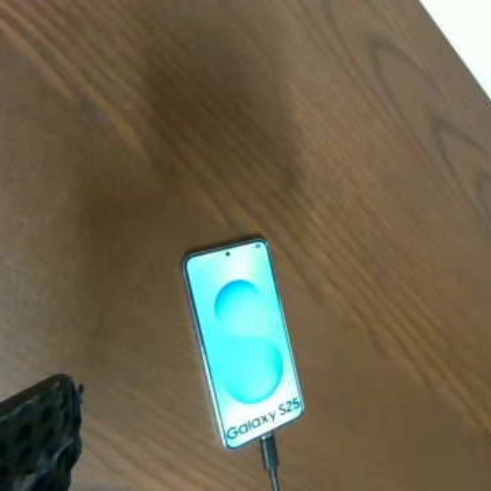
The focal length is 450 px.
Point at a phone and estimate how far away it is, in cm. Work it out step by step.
Location: (248, 360)
Opposite edges: (223, 247), (265, 433)
Apparent size = √((265 - 223)² + (433 - 247)²) = 191 px
Real size ≈ 14.5 cm
Distance = focal length · real size / apparent size = 450 · 14.5 / 191 = 34.2 cm
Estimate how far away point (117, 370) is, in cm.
29.1
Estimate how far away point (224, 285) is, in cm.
32.8
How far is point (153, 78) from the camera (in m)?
0.319
